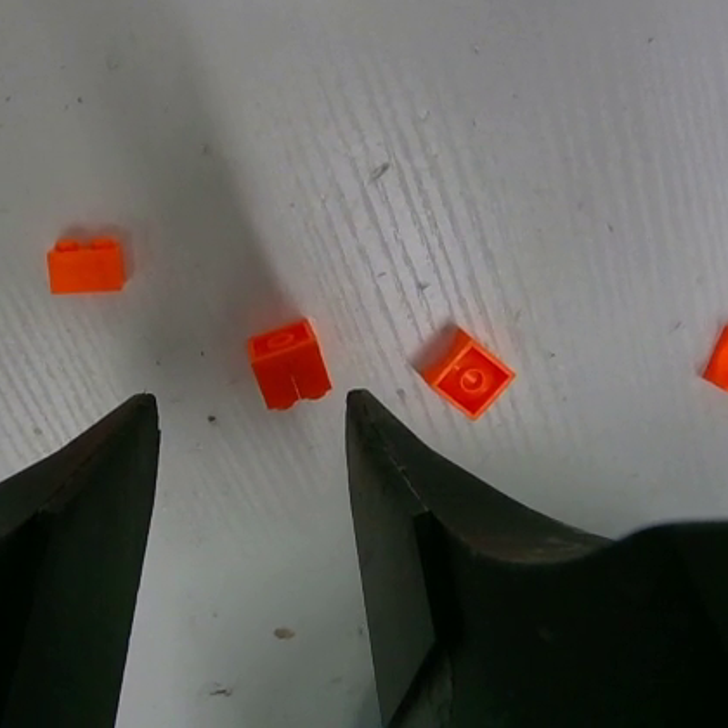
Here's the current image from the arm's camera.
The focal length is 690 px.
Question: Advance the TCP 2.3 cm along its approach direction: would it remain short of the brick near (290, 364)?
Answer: no

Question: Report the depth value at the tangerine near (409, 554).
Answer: I can't spot any tangerine.

